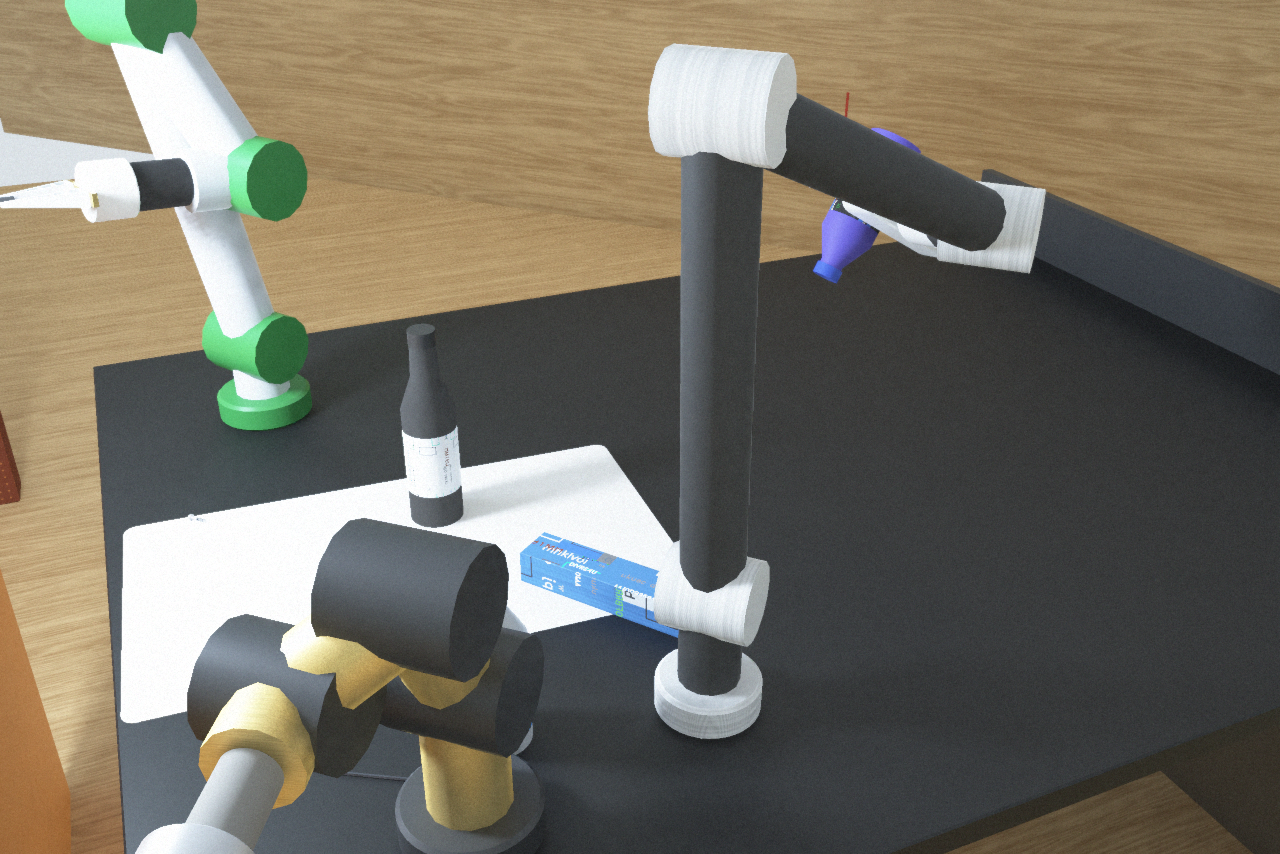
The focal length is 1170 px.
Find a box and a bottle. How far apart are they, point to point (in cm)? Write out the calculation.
Box: at (593, 578), depth ≈ 117.7 cm
Bottle: at (430, 436), depth ≈ 126.5 cm
Offset in the image plane ≈ 22.9 cm
Depth offset = 126.5 - 117.7 = 8.8 cm
Distance = sqrt(offset in the image plane^2 + depth offset^2) = sqrt(22.9^2 + 8.8^2) = 24.5 cm
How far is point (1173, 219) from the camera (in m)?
3.809
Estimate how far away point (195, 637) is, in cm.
114.9
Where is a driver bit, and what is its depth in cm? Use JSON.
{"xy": [376, 776], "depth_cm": 98.6}
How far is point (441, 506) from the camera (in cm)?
131.0
